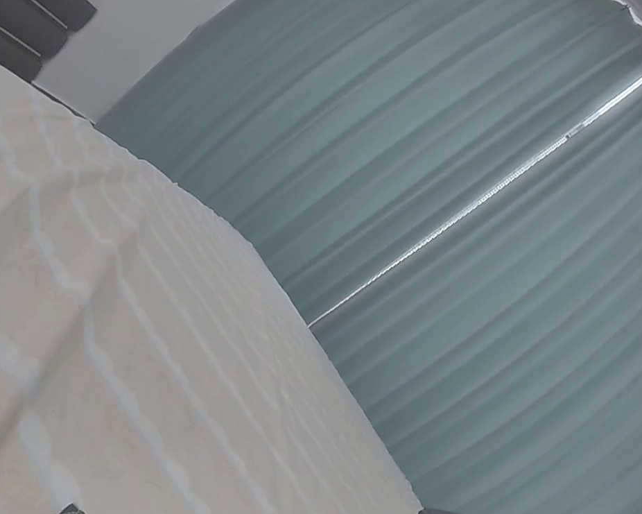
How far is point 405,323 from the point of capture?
1.41m

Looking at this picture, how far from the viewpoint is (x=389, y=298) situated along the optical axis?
1433 mm

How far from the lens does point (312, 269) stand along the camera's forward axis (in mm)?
1488

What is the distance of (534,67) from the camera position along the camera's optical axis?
5.093ft

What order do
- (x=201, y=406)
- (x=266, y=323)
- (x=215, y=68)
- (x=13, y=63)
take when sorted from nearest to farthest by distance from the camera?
1. (x=201, y=406)
2. (x=266, y=323)
3. (x=13, y=63)
4. (x=215, y=68)

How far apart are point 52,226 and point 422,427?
4.667ft

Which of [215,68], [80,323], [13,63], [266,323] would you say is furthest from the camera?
[215,68]

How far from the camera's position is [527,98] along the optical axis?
1525 millimetres

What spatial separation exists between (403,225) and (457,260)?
25.3 centimetres

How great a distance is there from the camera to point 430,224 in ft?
4.81

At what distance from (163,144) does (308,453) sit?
172.0 centimetres

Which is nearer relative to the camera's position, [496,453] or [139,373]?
[139,373]

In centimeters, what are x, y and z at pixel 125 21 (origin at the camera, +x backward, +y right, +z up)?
(-151.7, -88.5, 122.4)

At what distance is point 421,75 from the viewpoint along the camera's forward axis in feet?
5.26

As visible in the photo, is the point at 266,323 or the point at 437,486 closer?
the point at 266,323

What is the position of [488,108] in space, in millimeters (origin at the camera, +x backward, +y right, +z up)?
(-1535, 734, 660)

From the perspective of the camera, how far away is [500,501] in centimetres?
121.3

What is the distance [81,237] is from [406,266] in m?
1.31

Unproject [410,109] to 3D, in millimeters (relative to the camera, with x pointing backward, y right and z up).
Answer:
(-1575, 397, 645)

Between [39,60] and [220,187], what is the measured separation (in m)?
1.10

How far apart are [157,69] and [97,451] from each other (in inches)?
85.35

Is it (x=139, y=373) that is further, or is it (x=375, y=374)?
(x=375, y=374)

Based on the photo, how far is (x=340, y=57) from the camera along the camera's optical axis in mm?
1670
